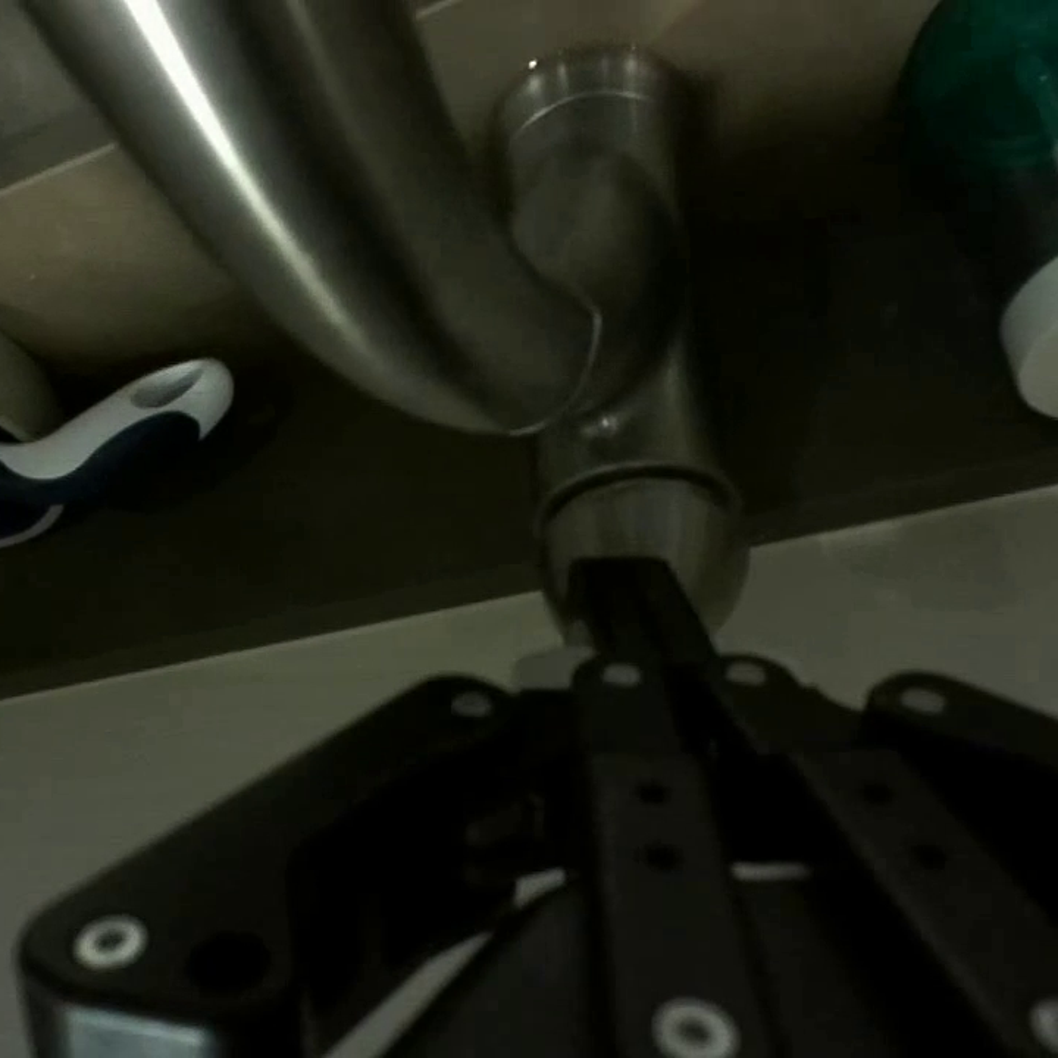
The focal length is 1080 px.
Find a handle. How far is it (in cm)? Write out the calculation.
Location: (52, 472)
Endpoints: (84, 412), (112, 488)
Size in pixels = √((112 − 84)² + (488 − 412)²) = 81 px
True size ≈ 2.9 cm
Depth = focal length × true size / size in pixels = 1080 × 2.9 / 81 = 38.7 cm
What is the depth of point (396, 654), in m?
0.392
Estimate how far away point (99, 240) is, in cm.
36.8
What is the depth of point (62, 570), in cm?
45.5
